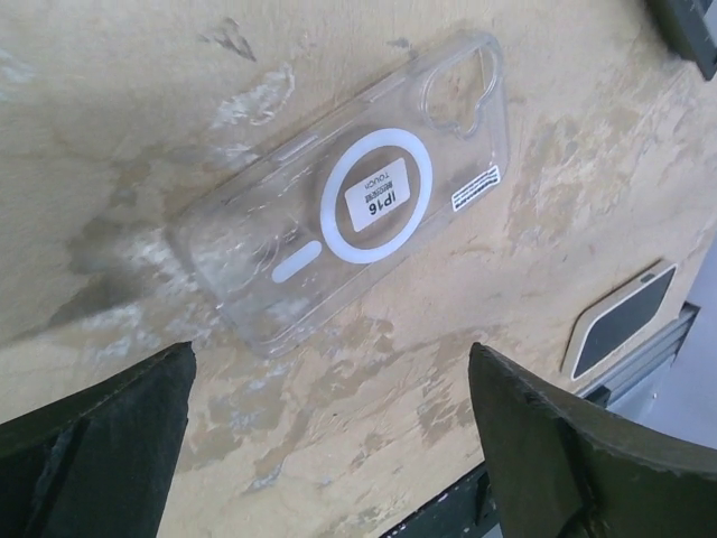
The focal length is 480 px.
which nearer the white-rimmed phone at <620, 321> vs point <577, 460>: point <577, 460>
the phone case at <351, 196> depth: 19.1 centimeters
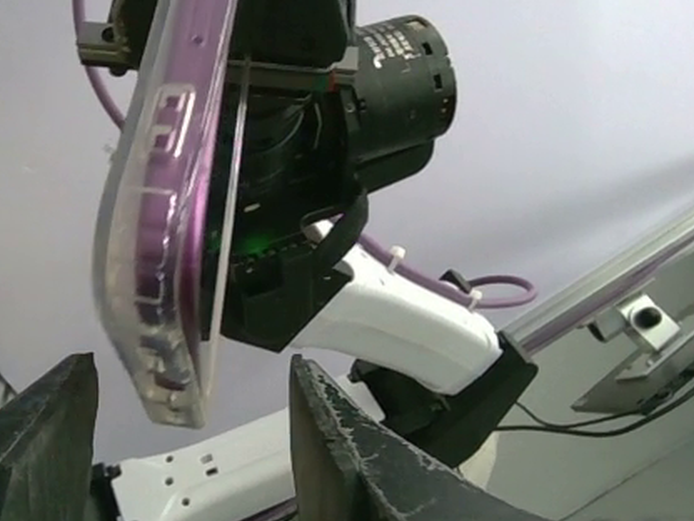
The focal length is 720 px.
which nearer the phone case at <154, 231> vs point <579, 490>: the phone case at <154, 231>
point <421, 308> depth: 43.4 centimeters
